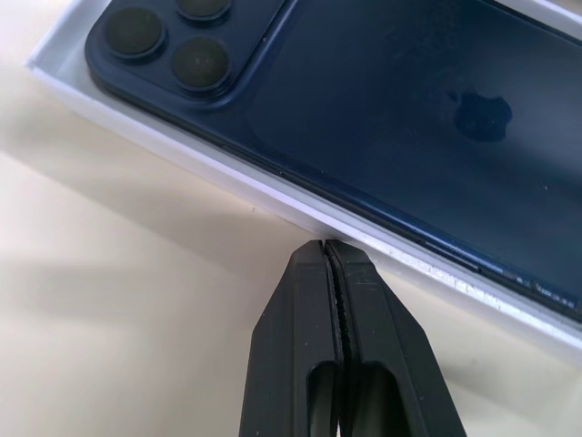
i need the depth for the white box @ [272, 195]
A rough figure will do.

The range from the camera to the white box @ [272, 195] is 9 centimeters.

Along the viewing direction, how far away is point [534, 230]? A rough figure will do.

The camera is separated from point [534, 230] by 9 centimeters.

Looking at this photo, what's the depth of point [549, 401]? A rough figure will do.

From where the picture was taken, point [549, 401] is about 10 centimeters away.

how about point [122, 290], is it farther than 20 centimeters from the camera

no

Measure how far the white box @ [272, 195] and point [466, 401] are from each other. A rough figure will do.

Point [466, 401] lies at a distance from the white box @ [272, 195] of about 8 centimeters.

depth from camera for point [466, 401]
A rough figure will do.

The distance between the camera and point [466, 401] comes out to 10 centimeters.

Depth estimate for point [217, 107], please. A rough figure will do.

The distance between the lens and point [217, 107] is 9 centimeters.

